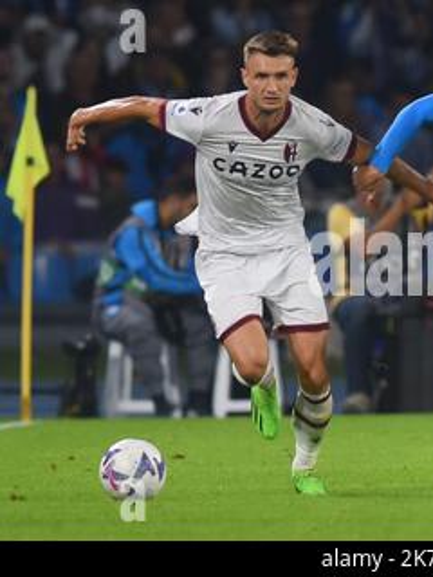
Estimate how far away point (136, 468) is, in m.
11.633
